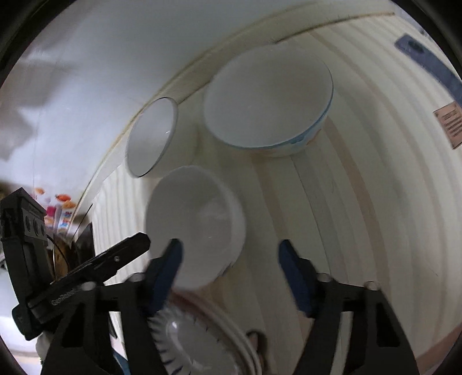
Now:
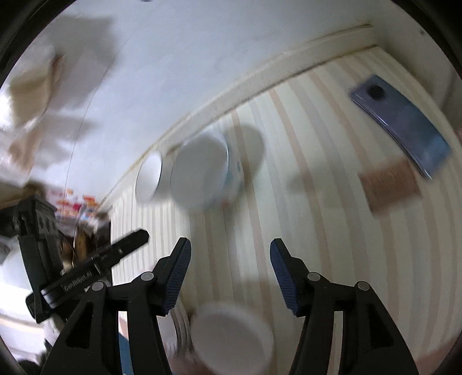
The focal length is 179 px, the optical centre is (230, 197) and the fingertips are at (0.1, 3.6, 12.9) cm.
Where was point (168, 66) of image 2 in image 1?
out of view
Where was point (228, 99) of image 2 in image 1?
[264, 35]
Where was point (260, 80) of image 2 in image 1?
[301, 20]
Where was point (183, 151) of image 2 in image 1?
[224, 79]
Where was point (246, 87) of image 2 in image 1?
[284, 24]
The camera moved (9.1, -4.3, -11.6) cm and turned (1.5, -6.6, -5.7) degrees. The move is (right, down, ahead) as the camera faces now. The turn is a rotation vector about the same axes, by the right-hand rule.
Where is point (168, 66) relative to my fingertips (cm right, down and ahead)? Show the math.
Match in image 1: out of view, so can't triangulate
Depth by eye ≈ 20.8 cm
Right of the camera ≈ -9.6 cm
Down from the camera ≈ -20.2 cm
From the fingertips = (right, down, depth) - fingertips = (-9.6, -20.2, 20.8) - (0.1, 3.6, 12.9) = (-9.7, -23.8, 7.9) cm
Between the fingers? no
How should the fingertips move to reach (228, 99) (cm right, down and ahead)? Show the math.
Match in image 1: (264, 35)
Lens distortion: too large to triangulate
Depth by eye ≈ 28.5 cm
Right of the camera ≈ -0.4 cm
Down from the camera ≈ -17.4 cm
From the fingertips = (right, down, depth) - fingertips = (-0.4, -17.4, 28.5) - (0.1, 3.6, 12.9) = (-0.5, -21.0, 15.6) cm
Between the fingers? no
